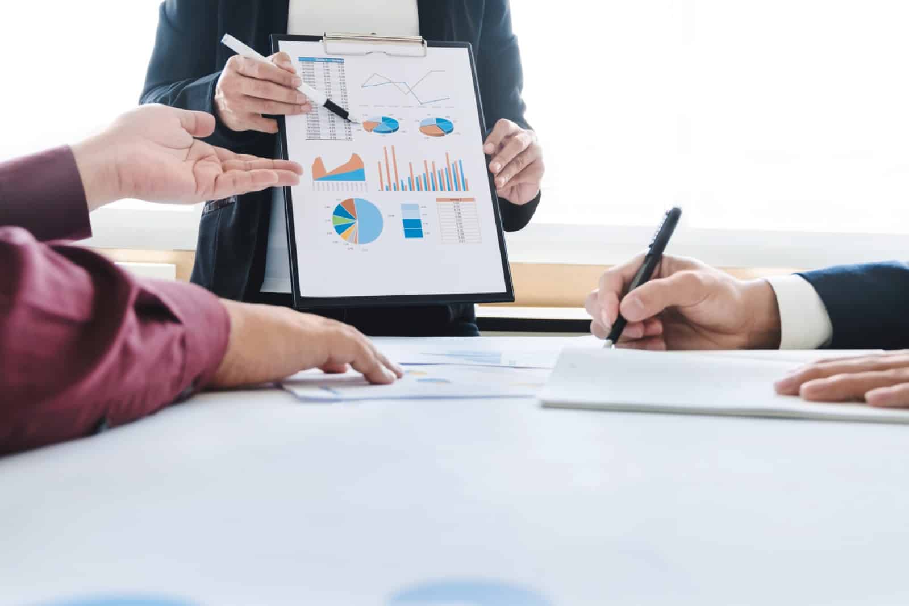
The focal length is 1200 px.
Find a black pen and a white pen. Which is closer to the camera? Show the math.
Black pen: pixel (647, 266), depth ≈ 114.5 cm
White pen: pixel (301, 88), depth ≈ 127.9 cm
Compare the depths: 114.5 < 127.9
Closer: black pen
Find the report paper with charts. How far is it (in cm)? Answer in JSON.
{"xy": [392, 182], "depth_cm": 128.7}
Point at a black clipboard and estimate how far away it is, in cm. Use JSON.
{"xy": [393, 298], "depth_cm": 123.1}
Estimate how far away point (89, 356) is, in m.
0.738
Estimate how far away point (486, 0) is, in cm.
153.8
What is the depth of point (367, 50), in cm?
136.9
